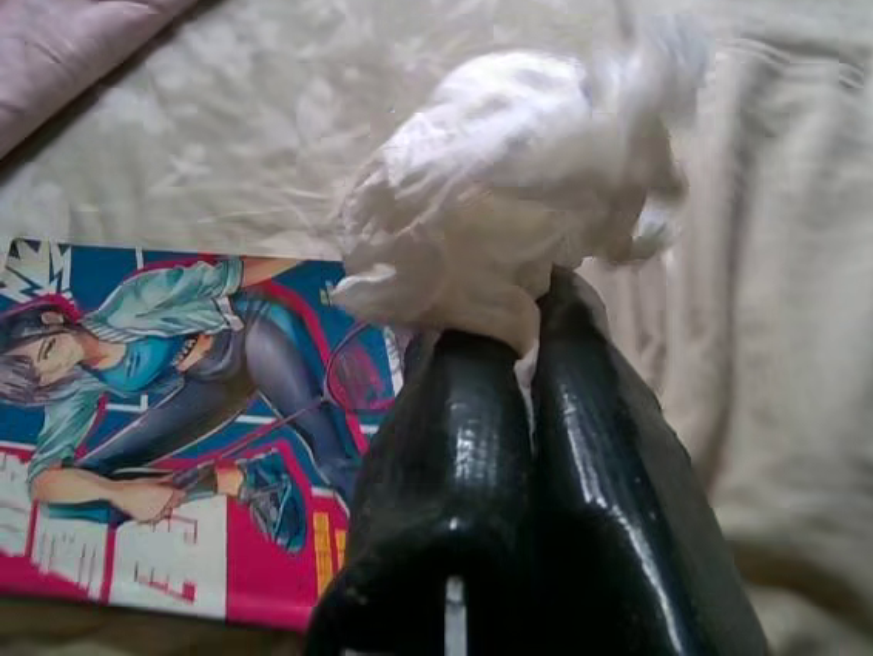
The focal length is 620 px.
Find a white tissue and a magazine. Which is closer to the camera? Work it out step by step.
White tissue: pixel (532, 165), depth ~ 6.9 cm
Magazine: pixel (193, 405), depth ~ 26.1 cm
Depths: 6.9 < 26.1
Closer: white tissue
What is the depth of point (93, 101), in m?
0.379
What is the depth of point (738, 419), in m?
0.252
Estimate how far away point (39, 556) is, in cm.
23.4
